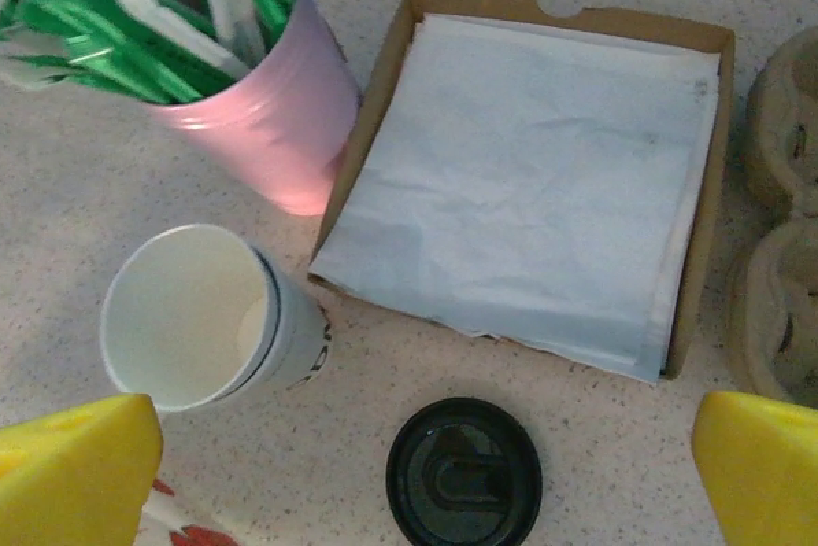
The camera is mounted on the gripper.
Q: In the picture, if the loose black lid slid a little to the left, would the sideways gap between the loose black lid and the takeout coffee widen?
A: no
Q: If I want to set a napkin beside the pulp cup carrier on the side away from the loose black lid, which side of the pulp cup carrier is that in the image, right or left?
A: right
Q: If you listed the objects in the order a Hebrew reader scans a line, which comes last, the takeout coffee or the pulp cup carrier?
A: the takeout coffee
